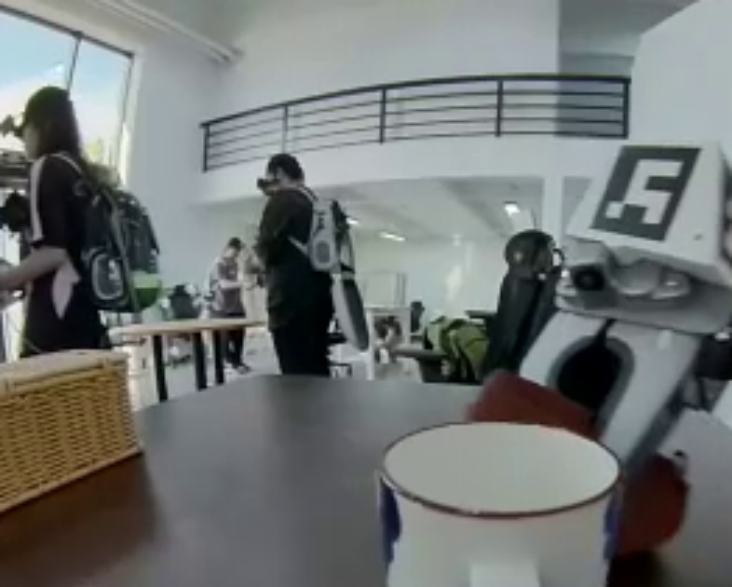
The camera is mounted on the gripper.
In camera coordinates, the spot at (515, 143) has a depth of 5.104m.
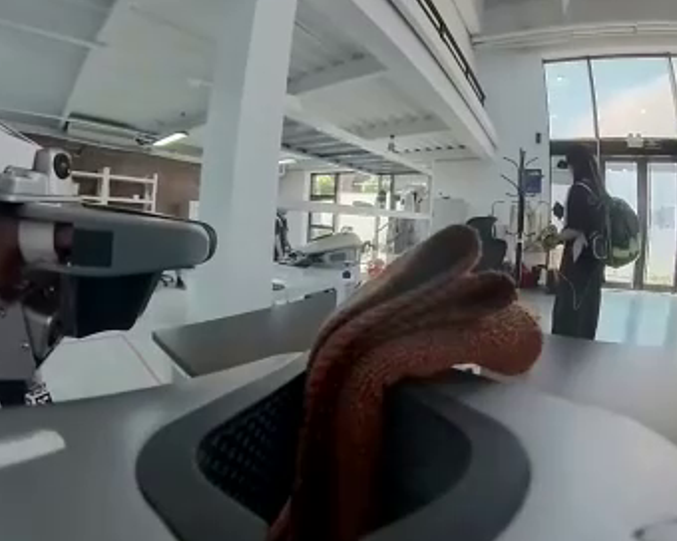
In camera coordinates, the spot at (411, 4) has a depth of 1.779m.
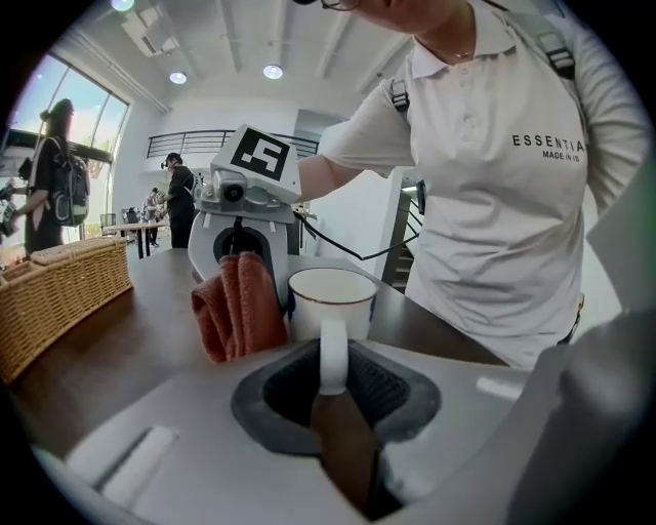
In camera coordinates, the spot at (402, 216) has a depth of 1.273m.
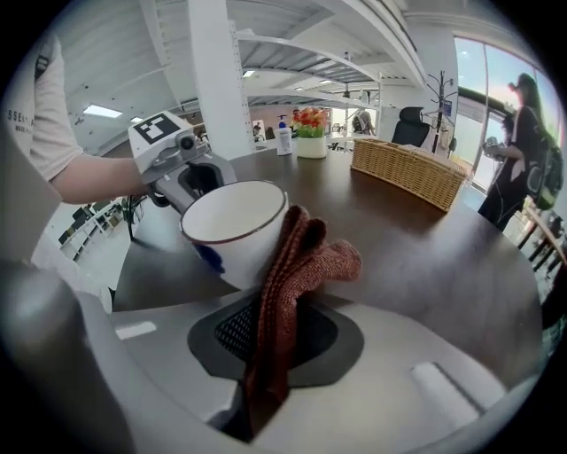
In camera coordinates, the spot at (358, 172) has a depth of 0.366m.
